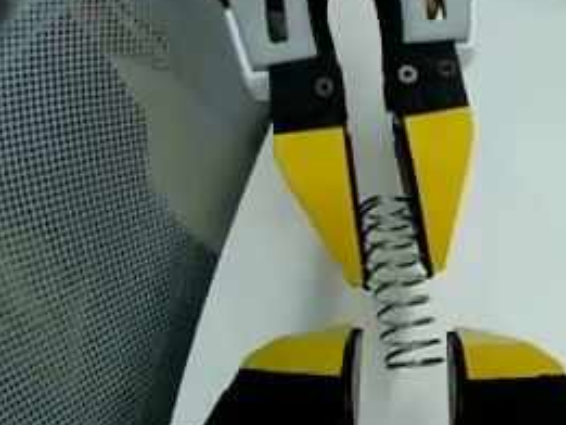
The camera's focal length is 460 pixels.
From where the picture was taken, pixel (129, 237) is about 254 mm away.
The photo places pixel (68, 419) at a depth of 212 mm.
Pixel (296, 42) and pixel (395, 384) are 172 mm apart.
